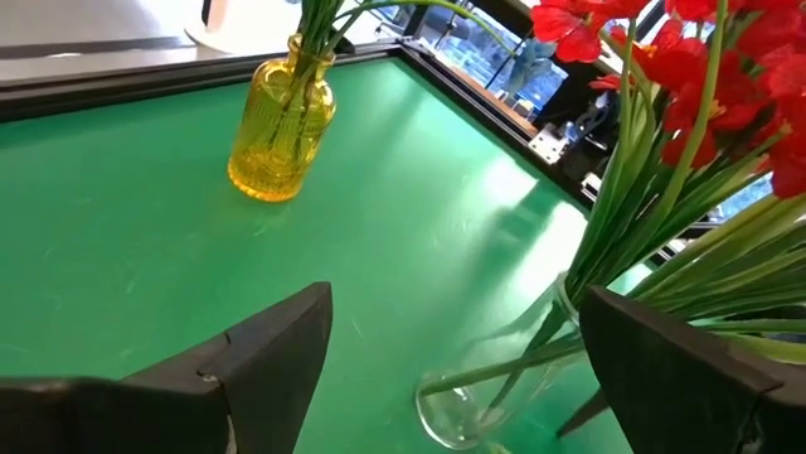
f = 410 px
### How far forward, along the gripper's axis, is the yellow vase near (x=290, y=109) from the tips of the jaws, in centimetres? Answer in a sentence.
Counting only the direction the gripper points, the yellow vase near (x=290, y=109) is ahead of the jaw tips by 20.9 cm.

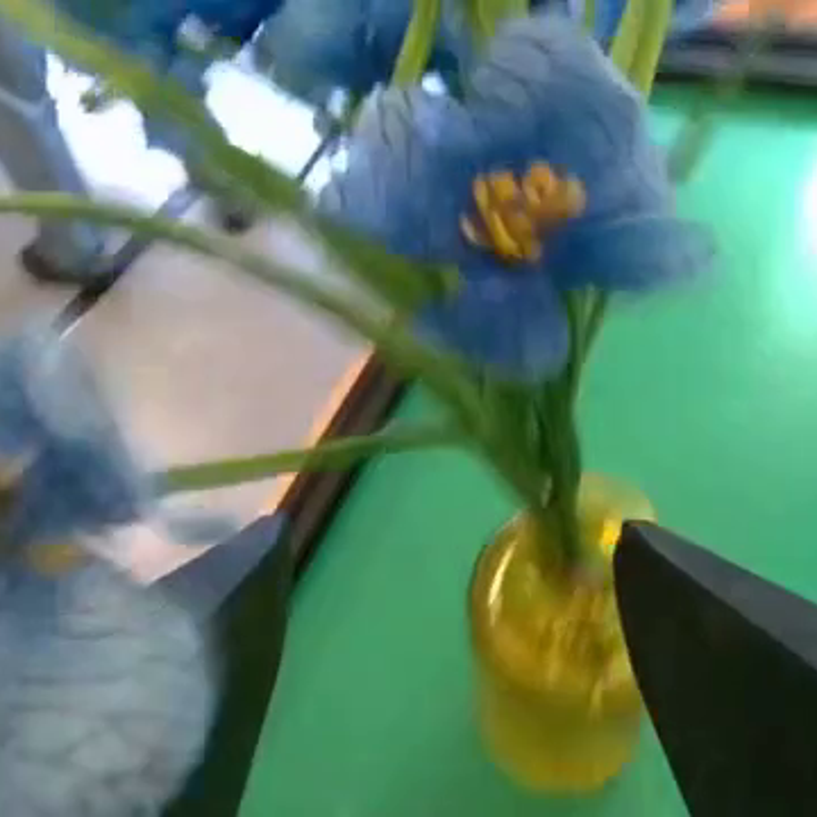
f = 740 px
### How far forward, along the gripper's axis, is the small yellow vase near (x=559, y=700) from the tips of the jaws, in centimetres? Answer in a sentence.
Counting only the direction the gripper points, the small yellow vase near (x=559, y=700) is ahead of the jaw tips by 6.8 cm.

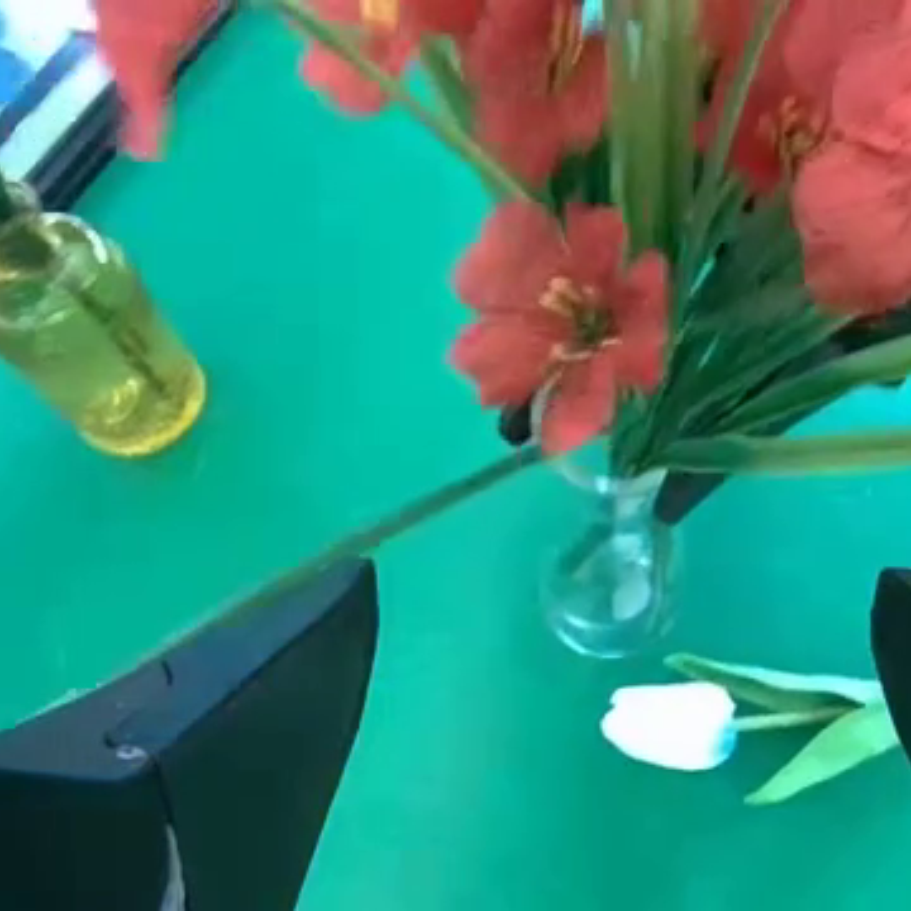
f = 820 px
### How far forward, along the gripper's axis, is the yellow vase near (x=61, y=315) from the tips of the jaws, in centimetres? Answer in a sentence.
Counting only the direction the gripper points, the yellow vase near (x=61, y=315) is ahead of the jaw tips by 22.3 cm.

